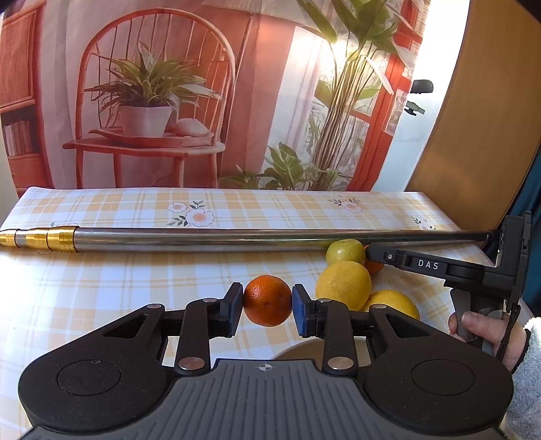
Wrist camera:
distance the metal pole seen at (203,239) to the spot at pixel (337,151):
22 in
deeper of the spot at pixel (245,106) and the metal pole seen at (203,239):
The spot at pixel (245,106)
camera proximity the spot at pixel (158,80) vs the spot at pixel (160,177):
The spot at pixel (158,80)
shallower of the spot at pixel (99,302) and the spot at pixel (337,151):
The spot at pixel (99,302)
